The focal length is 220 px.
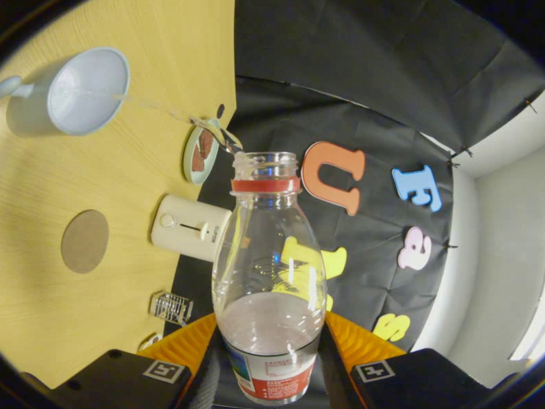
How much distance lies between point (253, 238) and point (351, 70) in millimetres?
1098

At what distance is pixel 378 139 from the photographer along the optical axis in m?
1.03

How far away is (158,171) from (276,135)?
63.1cm

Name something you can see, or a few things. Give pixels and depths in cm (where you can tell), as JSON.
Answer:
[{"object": "cup", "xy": [69, 95]}, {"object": "coaster", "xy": [85, 241], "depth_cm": 21.0}, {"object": "small plate", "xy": [200, 151], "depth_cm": 53.7}, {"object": "table", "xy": [24, 296]}, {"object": "bottle", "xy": [269, 276], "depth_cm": 9.0}]

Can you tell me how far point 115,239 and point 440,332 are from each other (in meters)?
1.97

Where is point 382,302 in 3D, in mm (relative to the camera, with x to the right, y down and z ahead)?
(536, 529, 887)

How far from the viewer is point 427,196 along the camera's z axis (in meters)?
1.06

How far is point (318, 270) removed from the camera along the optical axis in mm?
99

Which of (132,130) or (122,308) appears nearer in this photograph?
(132,130)

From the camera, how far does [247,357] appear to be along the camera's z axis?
8.7cm

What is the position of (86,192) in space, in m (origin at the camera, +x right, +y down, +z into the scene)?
(-0.230, -0.024, 0.207)

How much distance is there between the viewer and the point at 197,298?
0.70m

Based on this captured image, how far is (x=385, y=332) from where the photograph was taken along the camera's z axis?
0.87 meters

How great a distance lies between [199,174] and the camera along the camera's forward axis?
22.62 inches

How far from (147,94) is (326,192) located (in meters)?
0.78

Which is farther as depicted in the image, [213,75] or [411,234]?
[411,234]

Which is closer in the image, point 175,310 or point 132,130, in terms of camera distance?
point 132,130

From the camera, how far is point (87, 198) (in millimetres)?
212
